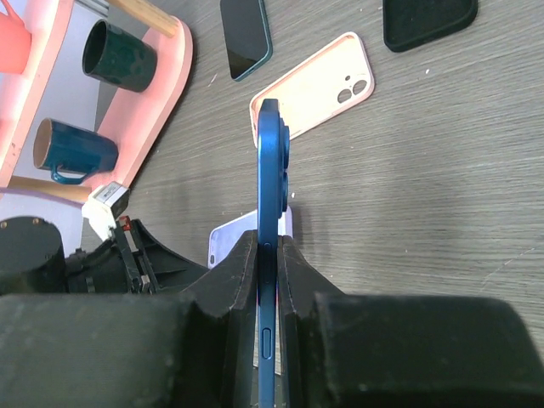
Q1. I want to know how far the surface at (136, 217) is from the surface at (423, 287). I need it in inches.
A1. 19.0 inches

Q2. What's the depth to the surface at (47, 273) (inches)?
A2. 10.6 inches

Q3. Estimate the camera's range to the surface at (183, 173). I need it in inches.
A3. 20.0 inches

Q4. Verify: the surface at (231, 296) has smaller depth from the camera than the surface at (33, 275). True or false?
A4. True

Q5. How far is the surface at (462, 161) from me, looking through this camera (inches)?
A5. 10.3 inches

Q6. In this image, which is closer: the surface at (136, 217) or the surface at (423, 287)?
A6. The surface at (423, 287)

